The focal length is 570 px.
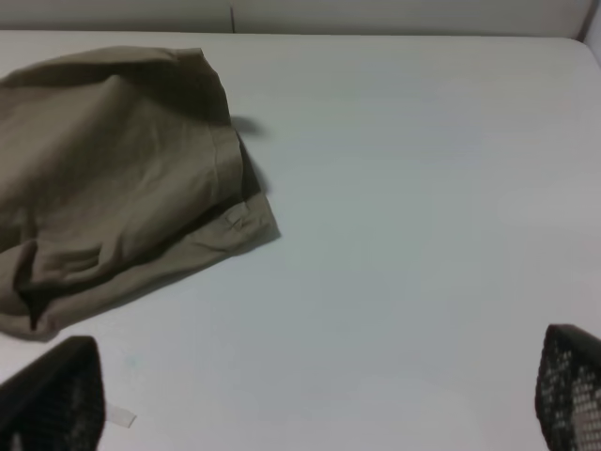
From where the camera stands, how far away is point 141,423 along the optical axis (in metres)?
0.382

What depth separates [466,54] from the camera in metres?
0.662

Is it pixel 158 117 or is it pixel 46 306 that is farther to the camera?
pixel 158 117

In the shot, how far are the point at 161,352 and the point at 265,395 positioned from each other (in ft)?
0.270

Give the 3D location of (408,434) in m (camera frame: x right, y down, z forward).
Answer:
(0.070, 0.138, 0.381)

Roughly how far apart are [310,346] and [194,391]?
0.087 meters

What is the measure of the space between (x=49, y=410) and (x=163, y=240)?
0.397m

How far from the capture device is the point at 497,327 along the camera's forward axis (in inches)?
17.10

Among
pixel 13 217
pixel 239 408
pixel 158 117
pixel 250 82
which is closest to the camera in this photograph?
pixel 239 408

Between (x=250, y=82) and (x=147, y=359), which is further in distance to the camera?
(x=250, y=82)

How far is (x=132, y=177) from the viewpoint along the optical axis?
1.681ft

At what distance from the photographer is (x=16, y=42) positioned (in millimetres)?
653

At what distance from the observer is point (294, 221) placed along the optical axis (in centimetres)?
49.6

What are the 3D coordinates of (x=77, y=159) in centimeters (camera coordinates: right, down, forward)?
(-19.2, -5.7, 49.1)

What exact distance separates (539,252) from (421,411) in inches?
7.11

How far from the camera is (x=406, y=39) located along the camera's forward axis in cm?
67.8

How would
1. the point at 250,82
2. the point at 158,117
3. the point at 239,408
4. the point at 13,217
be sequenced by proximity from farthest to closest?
the point at 250,82 → the point at 158,117 → the point at 13,217 → the point at 239,408

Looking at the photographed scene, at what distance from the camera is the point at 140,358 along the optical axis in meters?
0.411

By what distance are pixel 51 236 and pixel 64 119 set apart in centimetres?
11.2

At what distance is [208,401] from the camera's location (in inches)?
15.44

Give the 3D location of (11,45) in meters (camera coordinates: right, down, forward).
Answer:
(-0.327, -0.203, 0.648)

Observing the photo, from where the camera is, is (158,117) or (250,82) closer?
(158,117)

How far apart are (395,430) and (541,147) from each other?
0.329 meters
